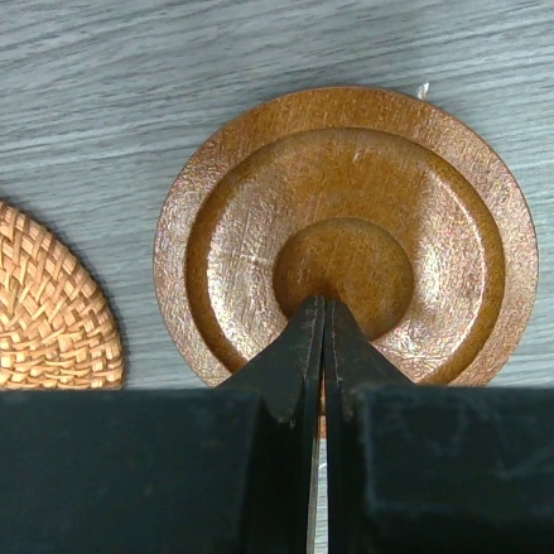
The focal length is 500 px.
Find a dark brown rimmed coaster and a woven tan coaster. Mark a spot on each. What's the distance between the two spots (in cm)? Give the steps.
Dark brown rimmed coaster: pixel (347, 232), depth ≈ 14.1 cm
Woven tan coaster: pixel (0, 290), depth ≈ 15.1 cm
Difference in the image plane ≈ 10.8 cm
Depth difference = 15.1 - 14.1 = 1.0 cm
Straight-line distance = √(difference in the image plane² + depth difference²) = √(10.8² + 1.0²) = 10.8 cm
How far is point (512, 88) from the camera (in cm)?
13.1
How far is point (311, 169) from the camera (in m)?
0.134
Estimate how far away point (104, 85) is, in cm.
13.3
